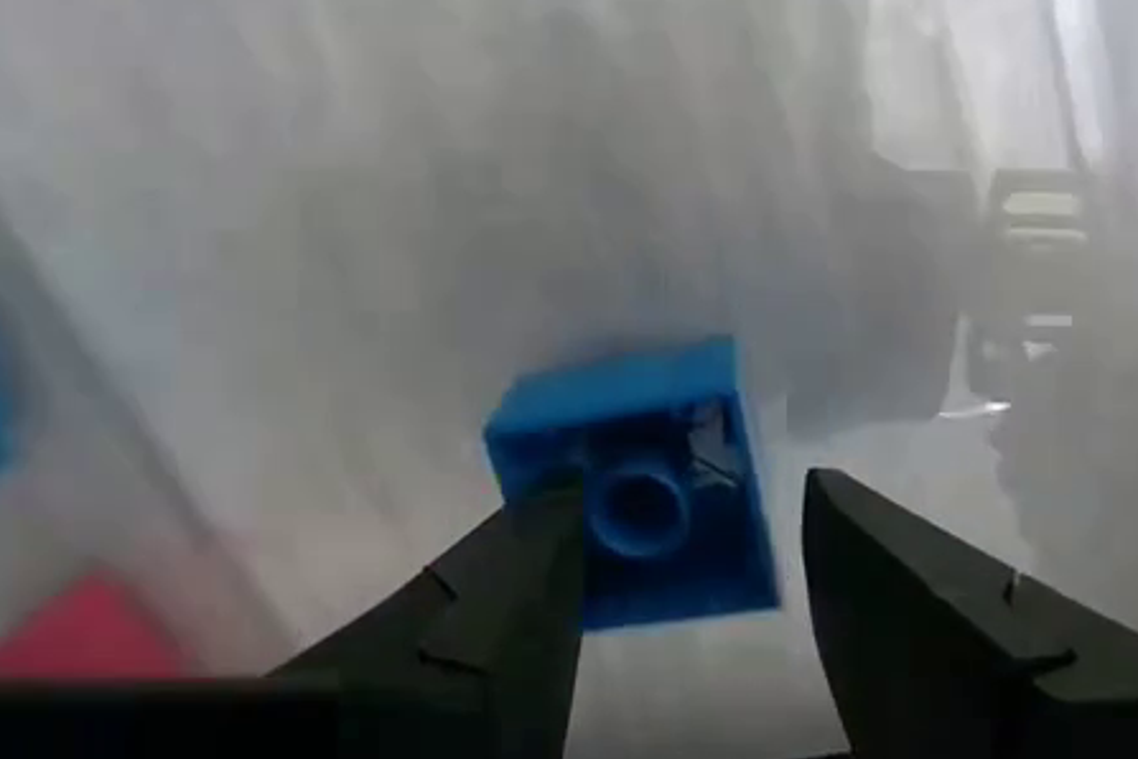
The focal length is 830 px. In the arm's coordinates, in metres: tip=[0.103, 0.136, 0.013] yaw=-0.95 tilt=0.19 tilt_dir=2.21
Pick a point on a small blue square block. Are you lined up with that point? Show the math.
Small blue square block: at (637, 490)
Going straight down, the gripper lands at: (704, 500)
Gap right in the picture ~ -0.008 m
Gap up in the picture ~ 0.004 m
Picture right, in the arm's axes = (cos(yaw), sin(yaw)) = (cos(-0.95), sin(-0.95)) = (0.582, -0.813)
Picture up, in the arm's axes = (-sin(yaw), cos(yaw)) = (0.813, 0.582)
Move = gap right * picture right + gap up * picture up = -0.008 * (0.582, -0.813) + 0.004 * (0.813, 0.582) = (-0.001, 0.009) m
Goal = tip + move = (0.103, 0.136) + (-0.001, 0.009) = (0.102, 0.145) m
Distance to move = sqrt((-0.001)**2 + 0.009**2) = 0.009 m
Lined up (within 0.02 m)? 0.009 < 0.02, so yes
